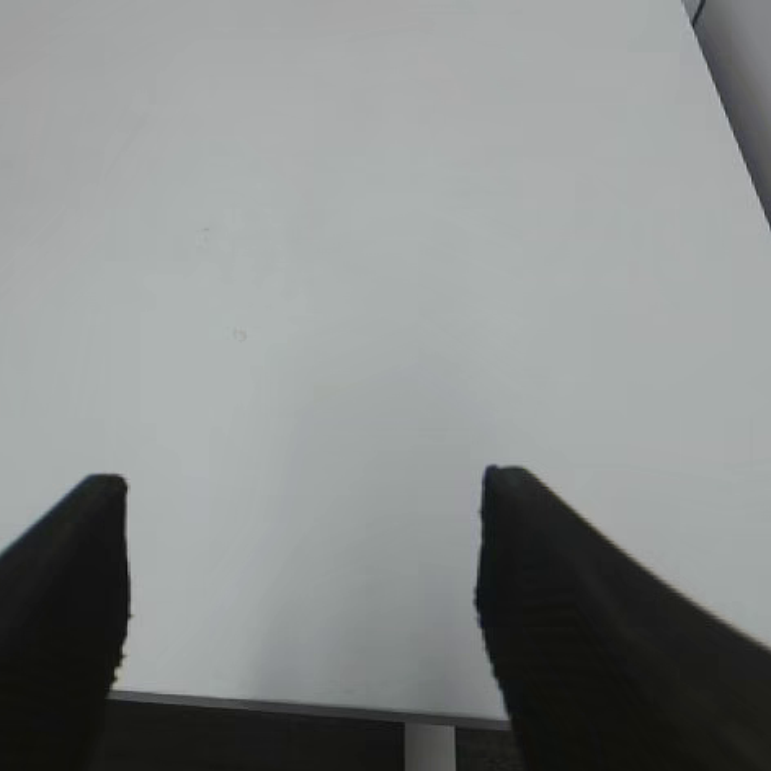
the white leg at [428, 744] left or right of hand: right
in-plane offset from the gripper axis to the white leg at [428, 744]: right by 52 mm; down by 212 mm
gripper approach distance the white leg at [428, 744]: 141 mm
